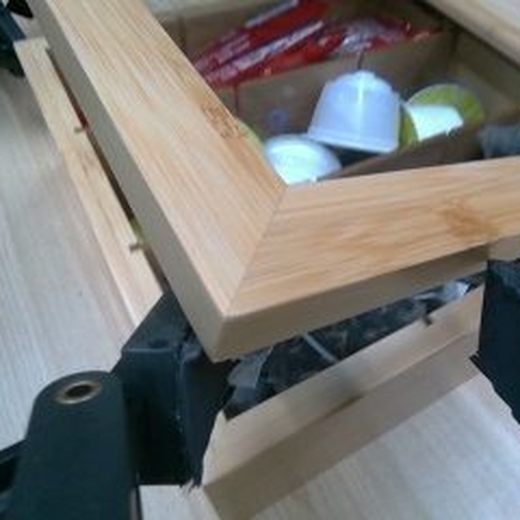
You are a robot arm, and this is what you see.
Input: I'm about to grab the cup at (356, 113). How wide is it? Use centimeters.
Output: 4.1 cm
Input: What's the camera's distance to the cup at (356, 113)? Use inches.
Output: 8.6 in
